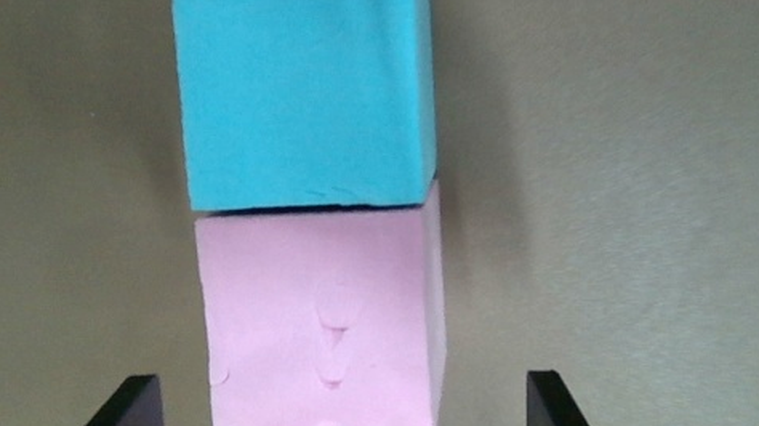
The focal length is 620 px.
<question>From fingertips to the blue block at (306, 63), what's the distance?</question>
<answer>roughly 3.3 in</answer>
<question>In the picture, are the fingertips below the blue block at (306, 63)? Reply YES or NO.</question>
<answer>YES</answer>
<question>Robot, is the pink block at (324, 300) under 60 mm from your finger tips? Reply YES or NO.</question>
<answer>YES</answer>
